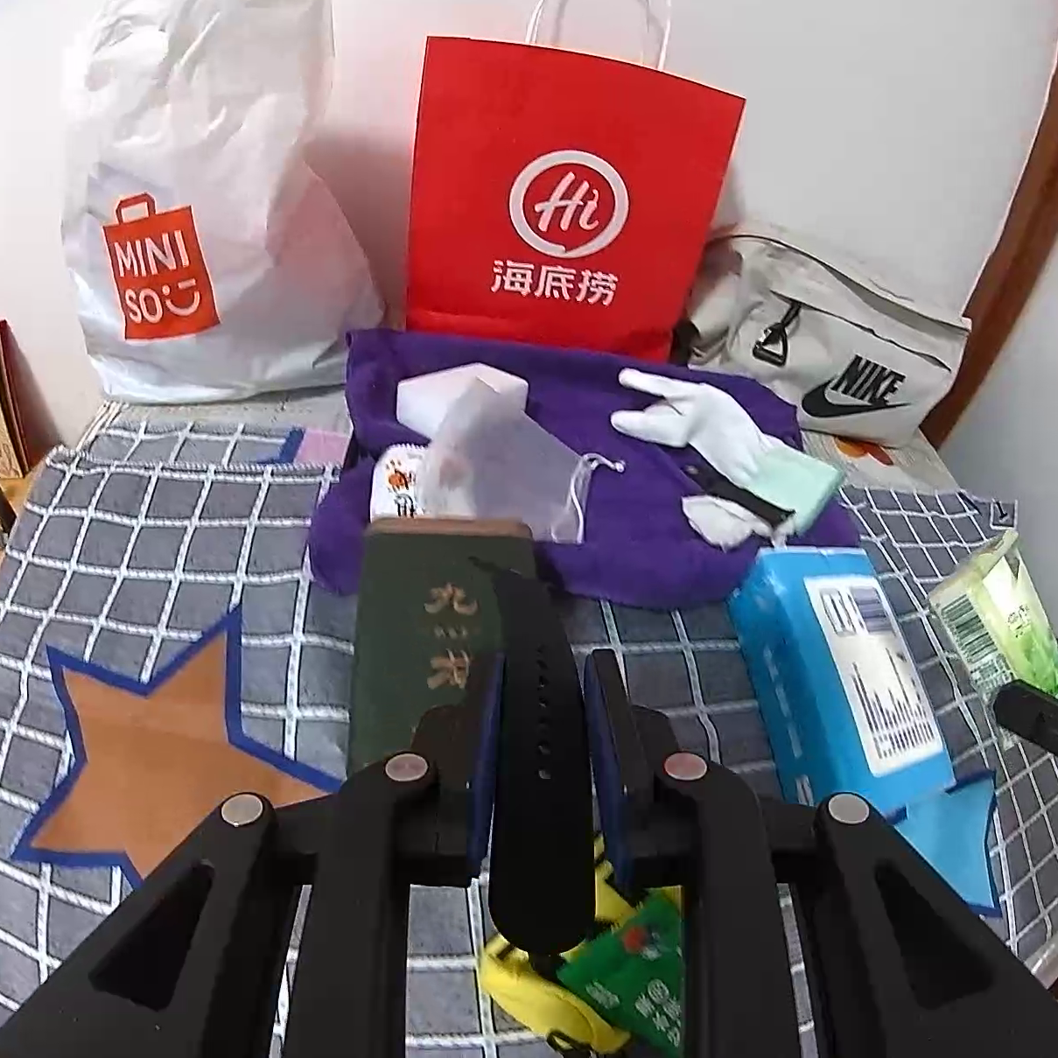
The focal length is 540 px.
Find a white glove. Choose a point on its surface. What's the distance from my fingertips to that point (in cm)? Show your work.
Where the fingertips would meet: pixel (541, 668), depth ≈ 13.1 cm
White glove: pixel (698, 416), depth ≈ 38.0 cm
Forward = object depth - fingertip depth = 38.0 - 13.1 = 24.9 cm
Right of the fingertips ≈ 11.6 cm
Down from the fingertips ≈ -11.8 cm
Total distance = sqrt(forward^2 + right^2 + down^2) = sqrt(24.9^2 + 11.6^2 + (-11.8)^2) = 29.9 cm
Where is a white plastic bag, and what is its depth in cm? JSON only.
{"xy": [217, 265], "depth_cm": 25.5}
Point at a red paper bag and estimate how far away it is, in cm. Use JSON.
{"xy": [567, 175], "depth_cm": 31.9}
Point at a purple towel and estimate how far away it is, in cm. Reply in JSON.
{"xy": [640, 554], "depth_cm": 29.1}
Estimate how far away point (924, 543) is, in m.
0.416
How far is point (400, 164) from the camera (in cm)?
38.1
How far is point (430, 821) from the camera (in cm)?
7.2
